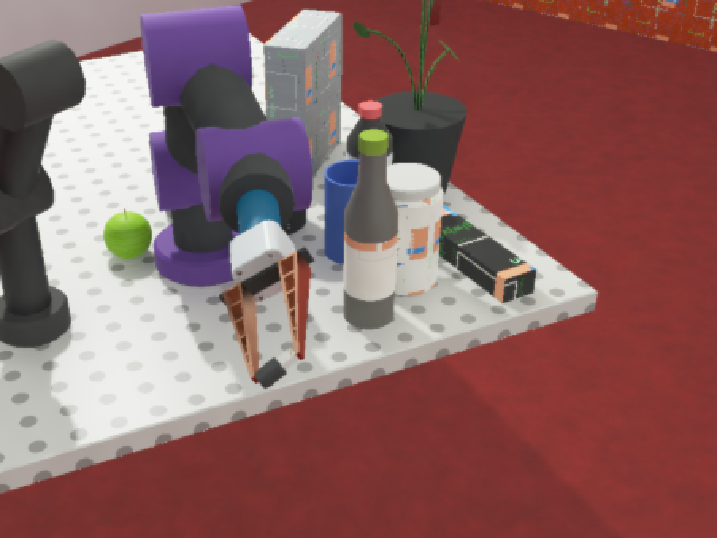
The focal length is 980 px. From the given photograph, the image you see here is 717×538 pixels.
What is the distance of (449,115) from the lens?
4.500 feet

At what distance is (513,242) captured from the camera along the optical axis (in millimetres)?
1321

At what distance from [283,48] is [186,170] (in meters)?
0.299

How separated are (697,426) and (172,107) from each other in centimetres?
164.2

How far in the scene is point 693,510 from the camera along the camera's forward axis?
2.059 m

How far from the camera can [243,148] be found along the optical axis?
0.978 metres

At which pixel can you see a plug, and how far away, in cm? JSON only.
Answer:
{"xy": [275, 368], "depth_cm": 77.5}

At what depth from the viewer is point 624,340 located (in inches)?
100.83

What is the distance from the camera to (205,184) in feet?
3.287

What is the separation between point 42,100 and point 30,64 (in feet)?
0.114

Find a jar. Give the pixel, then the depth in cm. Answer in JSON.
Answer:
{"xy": [416, 226], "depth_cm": 114.5}

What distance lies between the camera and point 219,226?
120.7 cm

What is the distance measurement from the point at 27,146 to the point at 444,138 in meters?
0.600

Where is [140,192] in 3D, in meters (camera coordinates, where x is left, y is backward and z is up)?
(0.323, -1.428, 0.113)

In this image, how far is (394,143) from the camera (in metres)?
1.356

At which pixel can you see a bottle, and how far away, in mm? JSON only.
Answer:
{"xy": [370, 238], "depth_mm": 1080}

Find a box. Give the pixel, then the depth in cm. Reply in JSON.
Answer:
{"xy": [484, 259], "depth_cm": 121.3}

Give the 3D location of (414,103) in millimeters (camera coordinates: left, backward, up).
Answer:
(-77, -1381, 230)
